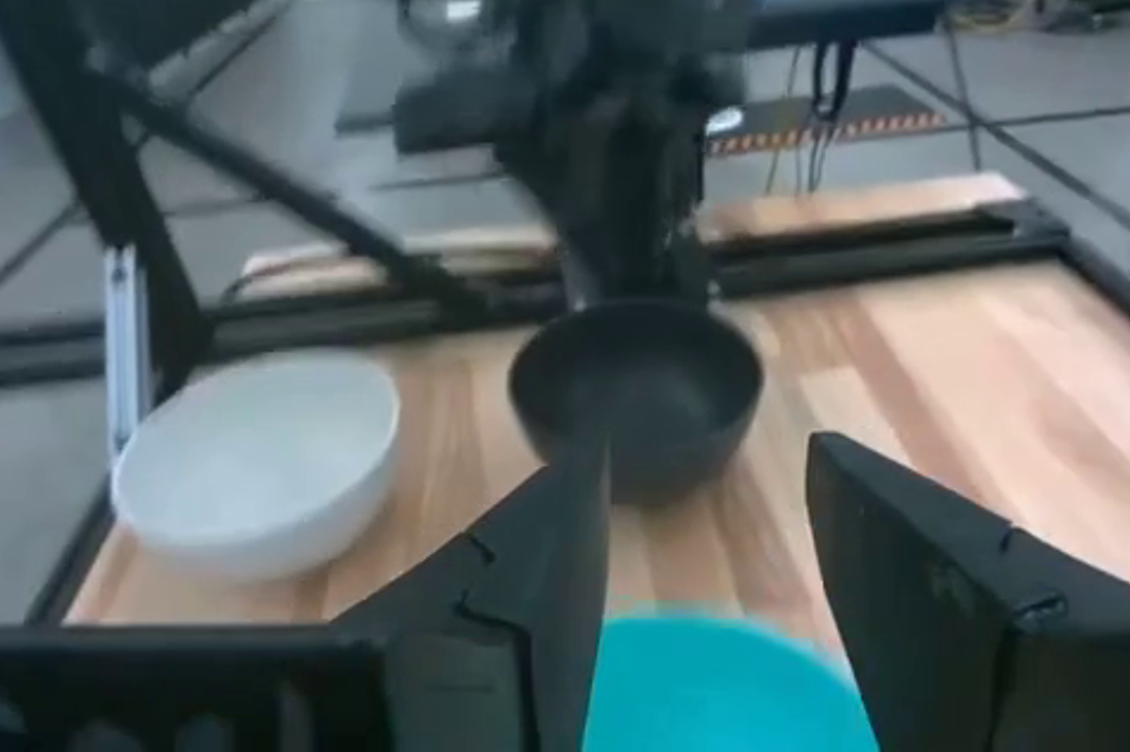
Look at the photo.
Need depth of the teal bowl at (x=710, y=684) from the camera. 27.1 cm.
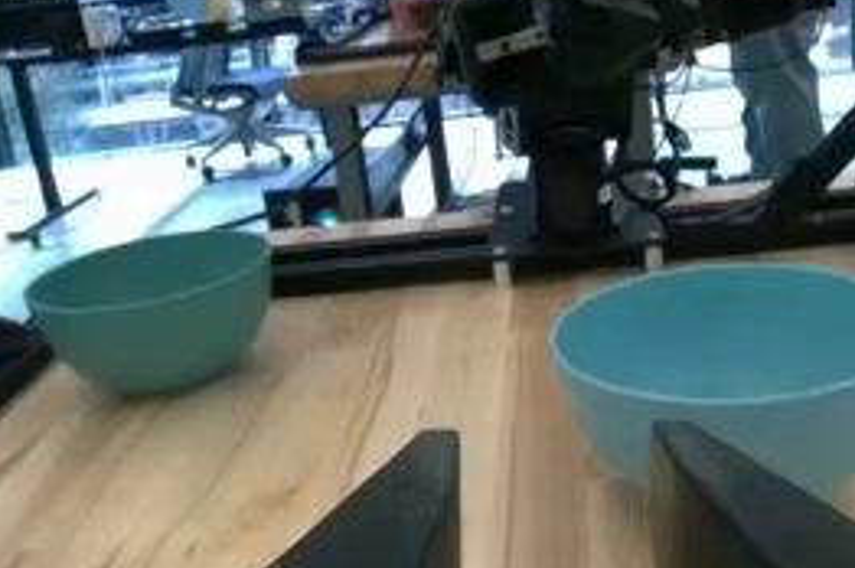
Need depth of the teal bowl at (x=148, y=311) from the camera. 59.8 cm.
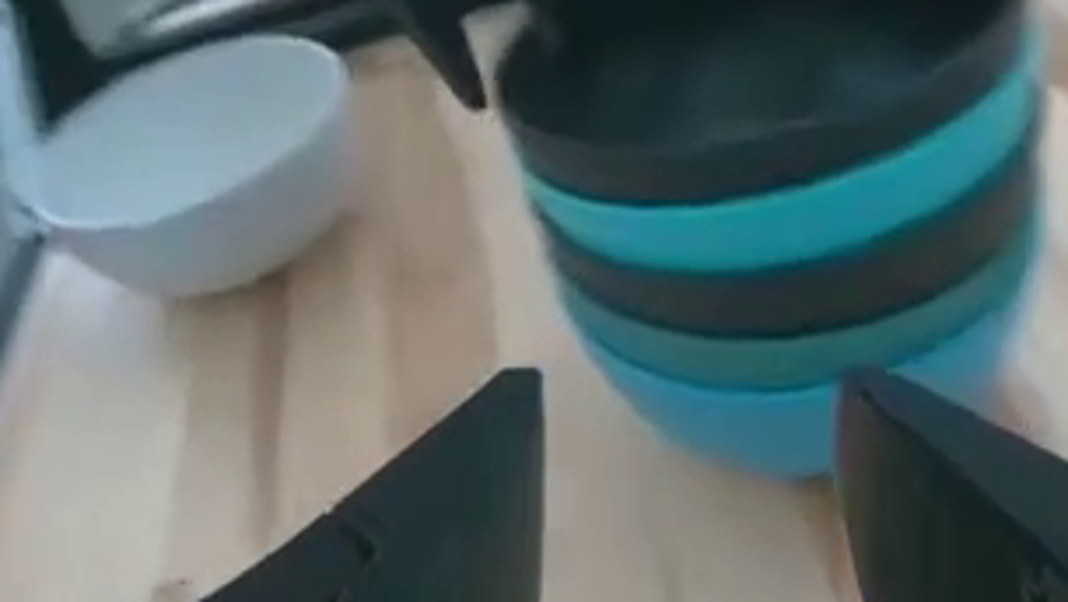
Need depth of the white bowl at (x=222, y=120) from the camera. 58.3 cm.
